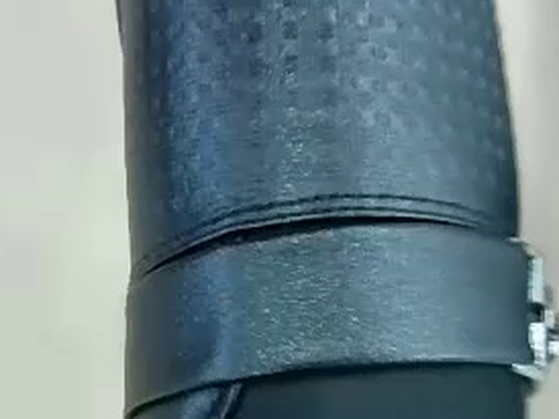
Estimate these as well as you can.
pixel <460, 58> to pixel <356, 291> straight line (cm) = 4.0
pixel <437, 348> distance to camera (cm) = 9.6
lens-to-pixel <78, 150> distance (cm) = 28.5
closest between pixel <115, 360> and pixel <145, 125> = pixel <145, 125>
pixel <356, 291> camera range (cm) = 9.6
